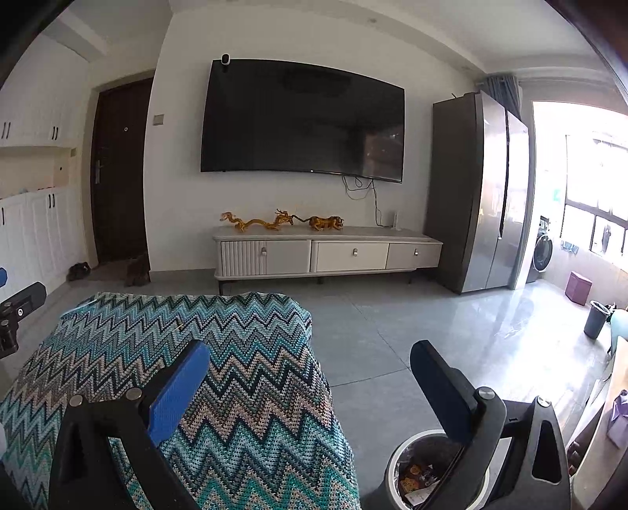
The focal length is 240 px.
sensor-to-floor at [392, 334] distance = 4.1ft
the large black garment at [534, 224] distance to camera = no large black garment in view
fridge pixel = [478, 192]
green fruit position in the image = no green fruit visible
